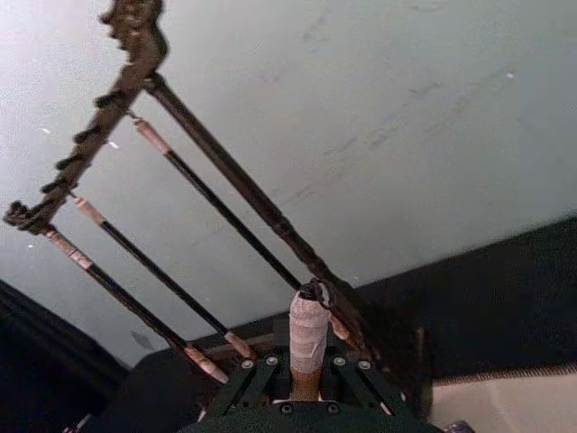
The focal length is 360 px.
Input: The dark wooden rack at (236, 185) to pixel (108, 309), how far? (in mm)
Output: around 736 mm
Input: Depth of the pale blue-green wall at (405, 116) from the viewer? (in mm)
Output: around 335 mm
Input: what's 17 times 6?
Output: 17 times 6 is 102.
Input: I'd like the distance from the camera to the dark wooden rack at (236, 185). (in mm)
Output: around 232 mm
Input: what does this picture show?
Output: It shows a gripper's view of a dark, carved rack with slim black, brush-like rods hanging from it.
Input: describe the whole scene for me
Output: A dark, carved wooden rack with pegs stands against a pale blue-green background, with slim black rods with pale ends hanging from it. A black gripper is at the bottom edge, with a pale, wrapped-looking rod end in front of it. There are black areas around the edges and a bit of beige material in the lower right.
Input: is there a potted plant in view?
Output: No, there's no potted plant in view.
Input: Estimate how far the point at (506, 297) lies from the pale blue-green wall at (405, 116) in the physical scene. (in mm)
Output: around 192 mm
